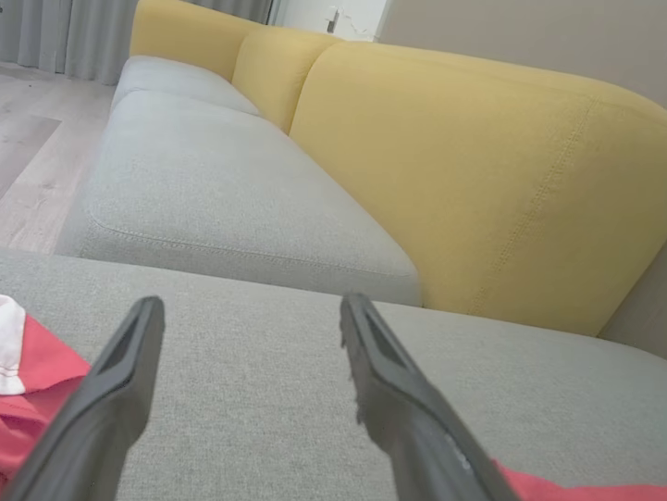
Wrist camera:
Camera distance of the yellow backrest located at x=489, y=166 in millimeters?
I'd estimate 765 mm.
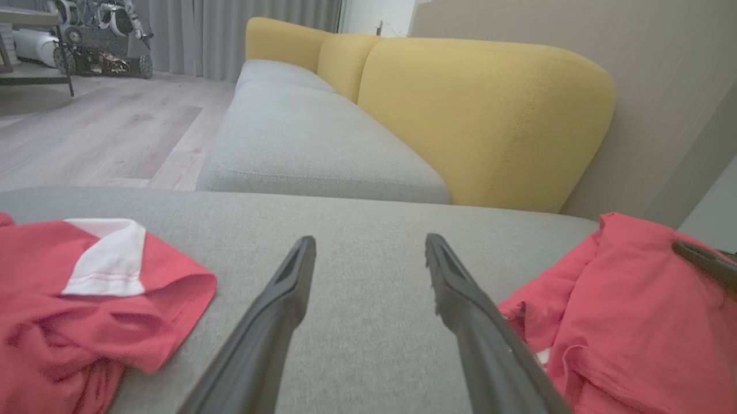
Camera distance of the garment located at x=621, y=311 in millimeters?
I'd estimate 211 mm.
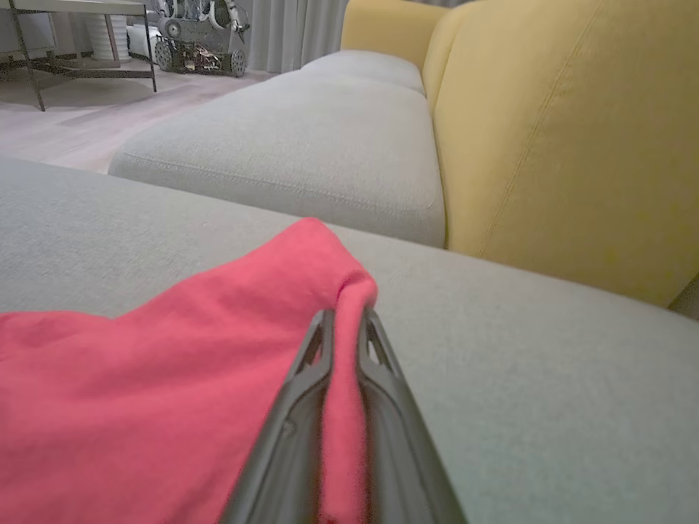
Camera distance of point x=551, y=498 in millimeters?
I'd estimate 165 mm.
